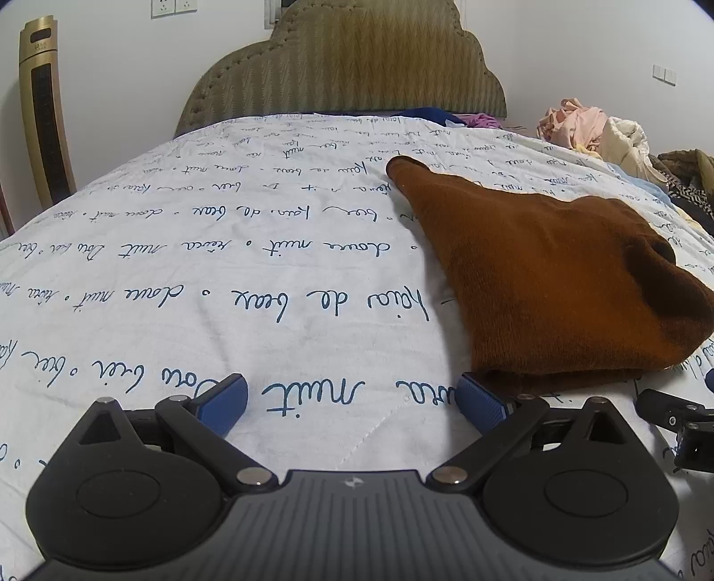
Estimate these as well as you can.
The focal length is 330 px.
farther from camera (pixel (74, 272) vs pixel (402, 83)):
Pixel (402, 83)
dist pixel (74, 272) to pixel (529, 70):
264 cm
depth at pixel (410, 275):
22 cm
